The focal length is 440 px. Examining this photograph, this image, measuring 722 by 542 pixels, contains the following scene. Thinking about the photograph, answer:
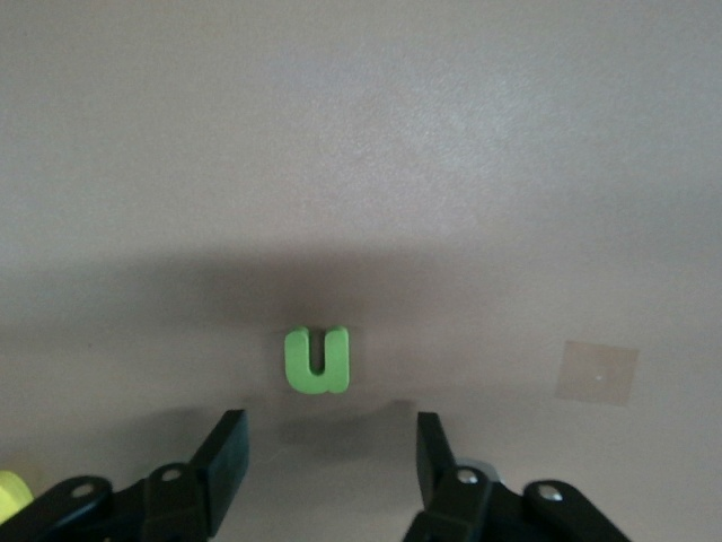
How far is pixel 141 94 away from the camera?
155 mm

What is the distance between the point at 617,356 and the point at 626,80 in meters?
0.104

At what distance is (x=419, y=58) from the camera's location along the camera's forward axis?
6.15 inches

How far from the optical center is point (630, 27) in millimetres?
157

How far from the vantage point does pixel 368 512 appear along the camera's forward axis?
0.176 m

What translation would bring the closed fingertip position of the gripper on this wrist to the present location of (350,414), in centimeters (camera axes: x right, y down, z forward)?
(0.5, -0.4, 0.7)

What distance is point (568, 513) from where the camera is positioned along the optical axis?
0.097 metres

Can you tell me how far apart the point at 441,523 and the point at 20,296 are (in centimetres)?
16.8

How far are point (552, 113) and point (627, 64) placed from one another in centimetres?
3.2

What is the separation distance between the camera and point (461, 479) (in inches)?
4.36

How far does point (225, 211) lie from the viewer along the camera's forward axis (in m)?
0.160

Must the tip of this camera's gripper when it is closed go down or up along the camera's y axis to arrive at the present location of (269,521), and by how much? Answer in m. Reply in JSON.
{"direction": "down", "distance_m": 0.040}

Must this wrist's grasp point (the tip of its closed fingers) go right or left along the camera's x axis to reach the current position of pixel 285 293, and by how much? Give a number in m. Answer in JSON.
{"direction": "left", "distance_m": 0.018}

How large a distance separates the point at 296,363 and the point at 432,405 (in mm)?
57

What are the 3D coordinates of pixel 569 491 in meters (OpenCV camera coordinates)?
(0.049, 0.053, 0.104)

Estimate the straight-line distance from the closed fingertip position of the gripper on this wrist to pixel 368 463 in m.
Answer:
0.023

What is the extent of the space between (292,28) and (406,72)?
4.3 centimetres

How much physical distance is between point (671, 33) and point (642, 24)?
11 mm

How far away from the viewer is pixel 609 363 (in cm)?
17.1

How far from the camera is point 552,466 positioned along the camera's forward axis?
0.574ft

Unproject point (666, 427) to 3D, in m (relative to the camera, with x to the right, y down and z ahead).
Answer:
(0.122, 0.062, 0.174)

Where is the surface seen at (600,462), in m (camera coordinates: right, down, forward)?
(0.096, 0.077, 0.175)
